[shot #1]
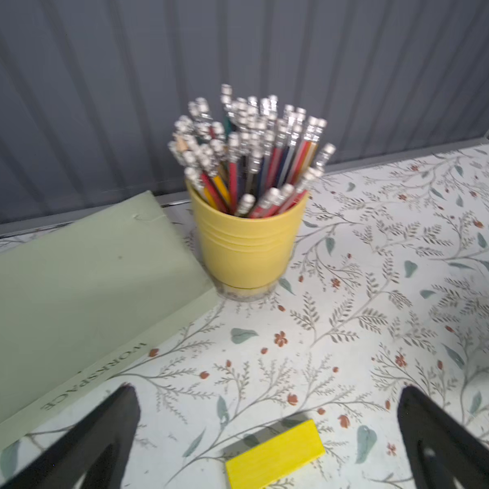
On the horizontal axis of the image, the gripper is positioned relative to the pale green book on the right.
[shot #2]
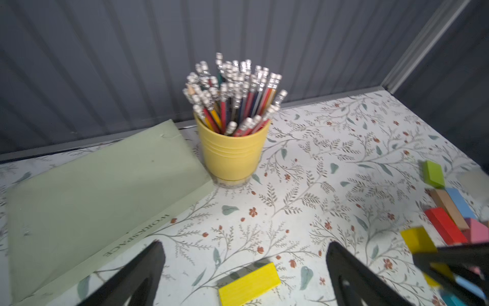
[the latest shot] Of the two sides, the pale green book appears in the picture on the left.
